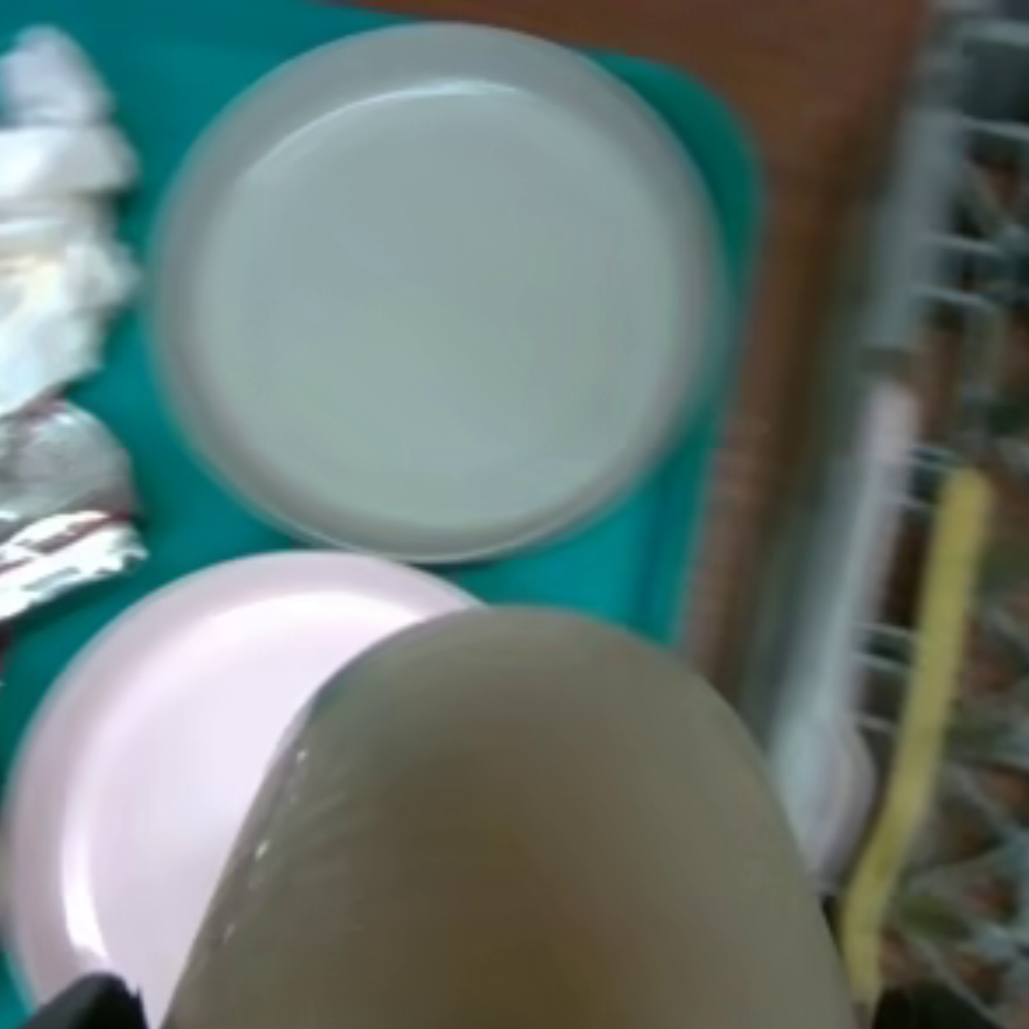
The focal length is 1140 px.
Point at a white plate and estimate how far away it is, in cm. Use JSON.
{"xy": [176, 701], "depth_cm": 36.4}
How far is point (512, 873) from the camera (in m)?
0.081
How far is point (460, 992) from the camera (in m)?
0.070
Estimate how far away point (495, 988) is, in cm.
7.0
